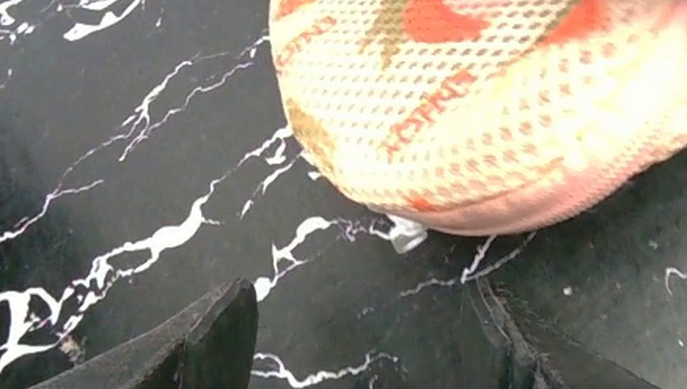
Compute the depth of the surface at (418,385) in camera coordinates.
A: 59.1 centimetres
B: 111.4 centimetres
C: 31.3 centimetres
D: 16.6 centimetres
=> D
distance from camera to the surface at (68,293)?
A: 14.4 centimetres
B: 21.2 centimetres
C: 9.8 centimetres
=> B
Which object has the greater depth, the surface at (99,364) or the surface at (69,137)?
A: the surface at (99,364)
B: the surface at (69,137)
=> B
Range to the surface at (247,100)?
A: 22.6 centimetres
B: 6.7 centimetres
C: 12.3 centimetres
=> A
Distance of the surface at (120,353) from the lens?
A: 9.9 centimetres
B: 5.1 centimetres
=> A
